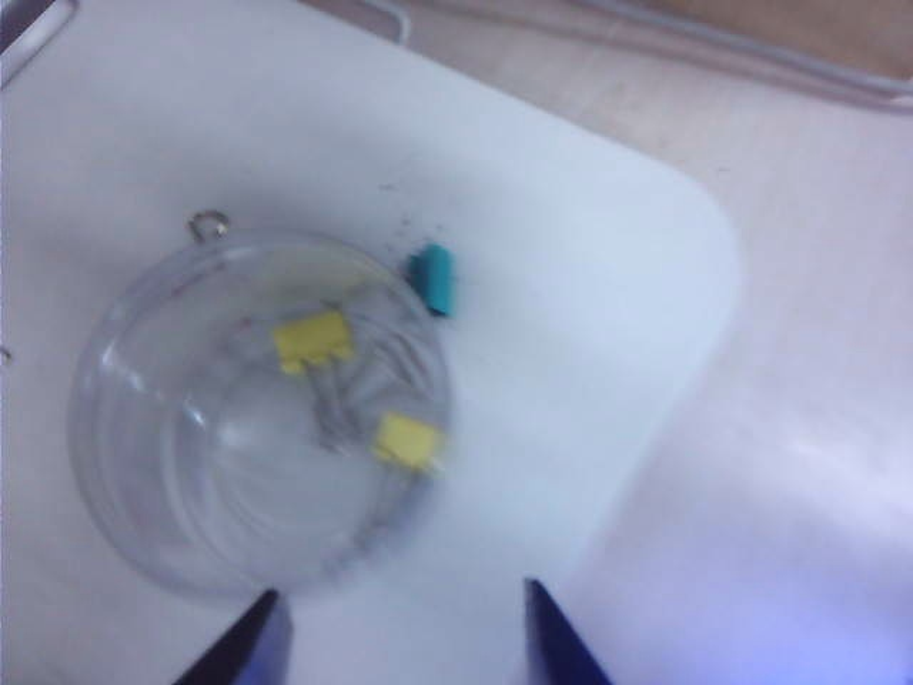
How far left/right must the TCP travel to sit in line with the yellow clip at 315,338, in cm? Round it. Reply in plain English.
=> The TCP must translate sideways to align with the yellow clip at 315,338, by 5 cm left.
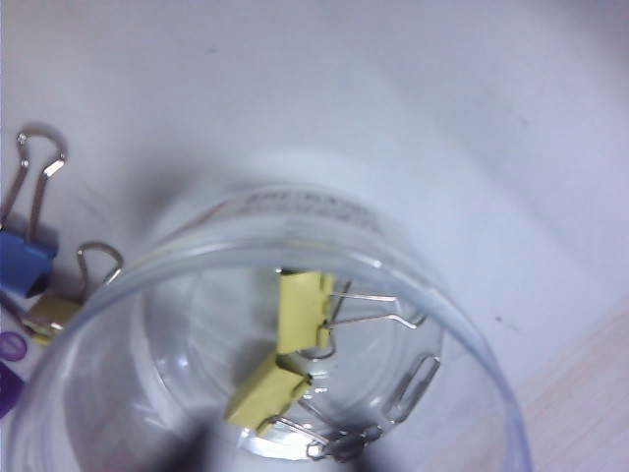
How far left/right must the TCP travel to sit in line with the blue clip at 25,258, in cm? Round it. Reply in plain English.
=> The TCP must translate sideways to align with the blue clip at 25,258, by 8 cm left.
